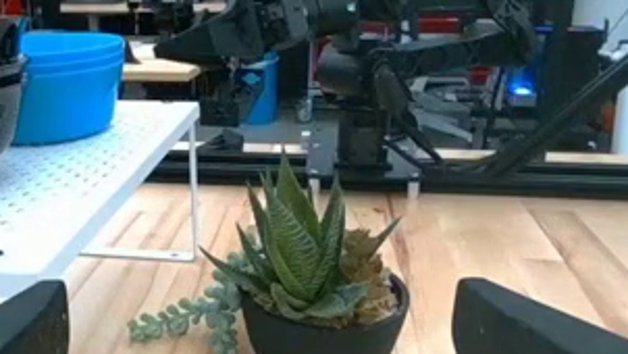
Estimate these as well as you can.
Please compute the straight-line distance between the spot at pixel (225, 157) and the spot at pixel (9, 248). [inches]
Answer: 23.7 in
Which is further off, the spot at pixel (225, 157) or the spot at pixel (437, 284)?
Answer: The spot at pixel (225, 157)
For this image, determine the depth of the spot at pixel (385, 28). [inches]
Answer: 29.6 in
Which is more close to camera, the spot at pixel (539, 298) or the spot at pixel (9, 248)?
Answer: The spot at pixel (9, 248)
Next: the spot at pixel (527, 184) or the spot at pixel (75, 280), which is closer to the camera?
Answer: The spot at pixel (75, 280)
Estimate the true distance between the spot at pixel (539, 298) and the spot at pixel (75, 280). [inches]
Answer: 14.7 in
